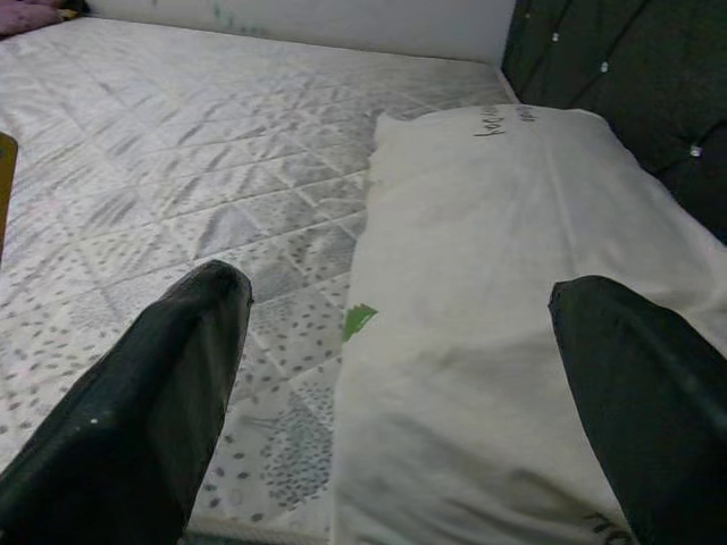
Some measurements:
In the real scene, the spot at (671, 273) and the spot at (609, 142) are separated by 26.4 centimeters, point to point.
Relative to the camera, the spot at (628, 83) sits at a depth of 60.1 centimeters.
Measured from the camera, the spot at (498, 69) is 130.8 centimeters away.
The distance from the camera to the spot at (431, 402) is 27.2 centimeters.
